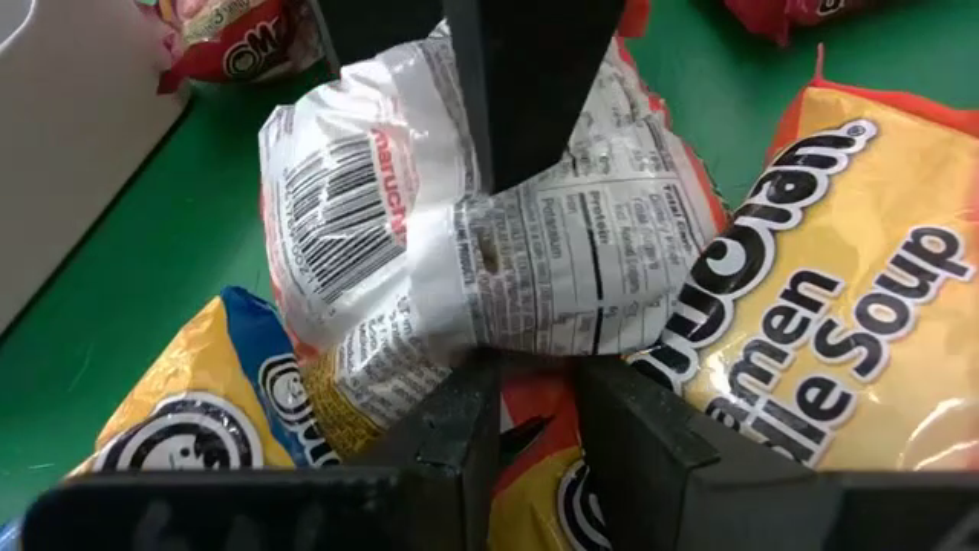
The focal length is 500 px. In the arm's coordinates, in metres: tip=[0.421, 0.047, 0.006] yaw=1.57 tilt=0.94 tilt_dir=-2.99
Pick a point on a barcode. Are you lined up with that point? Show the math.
Barcode: pixel (341, 236)
Where the gripper would land if lowered vertically: (539, 366)
Error right in the picture ≈ -0.029 m
Error up in the picture ≈ 0.011 m
Picture right, in the arm's axes = (cos(yaw), sin(yaw)) = (cos(1.57), sin(1.57)) = (0.001, 1.000)
Picture up, in the arm's axes = (-sin(yaw), cos(yaw)) = (-1.000, 0.001)
Move = error right * picture right + error up * picture up = -0.029 * (0.001, 1.000) + 0.011 * (-1.000, 0.001) = (-0.011, -0.029) m
New position = tip + move = (0.421, 0.047) + (-0.011, -0.029) = (0.410, 0.018) m
Distance to move = sqrt((-0.011)^2 + (-0.029)^2) = 0.031 m
Lined up (within 0.02 m)? 0.031 >= 0.02, so no
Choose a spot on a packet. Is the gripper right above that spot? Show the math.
Packet: pixel (817, 349)
Where the gripper would land if lowered vertically: (539, 366)
Error right in the picture ≈ 0.045 m
Error up in the picture ≈ -0.012 m, after correcting for the viewing angle (in raw pixels, the point is above the landing spot)
Picture right, in the arm's axes = (cos(yaw), sin(yaw)) = (cos(1.57), sin(1.57)) = (0.001, 1.000)
Picture up, in the arm's axes = (-sin(yaw), cos(yaw)) = (-1.000, 0.001)
Move = error right * picture right + error up * picture up = 0.045 * (0.001, 1.000) + (-0.012) * (-1.000, 0.001) = (0.012, 0.045) m
New position = tip + move = (0.421, 0.047) + (0.012, 0.045) = (0.433, 0.092) m
Distance to move = sqrt(0.012^2 + 0.045^2) = 0.047 m
Lined up (within 0.02 m)? 0.047 >= 0.02, so no
